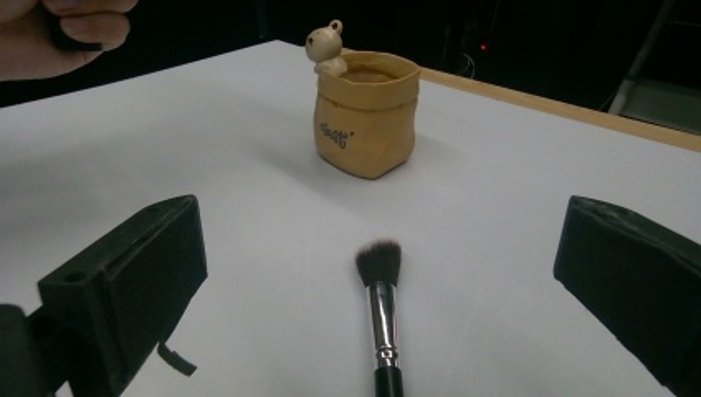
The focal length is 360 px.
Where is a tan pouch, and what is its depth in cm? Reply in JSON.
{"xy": [366, 98], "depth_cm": 24.2}
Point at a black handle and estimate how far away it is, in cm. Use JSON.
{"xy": [387, 374], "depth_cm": 15.0}
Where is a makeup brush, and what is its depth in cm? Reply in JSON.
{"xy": [377, 260], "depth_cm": 19.7}
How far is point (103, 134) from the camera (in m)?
0.347
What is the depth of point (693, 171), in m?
0.288
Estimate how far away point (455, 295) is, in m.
0.196
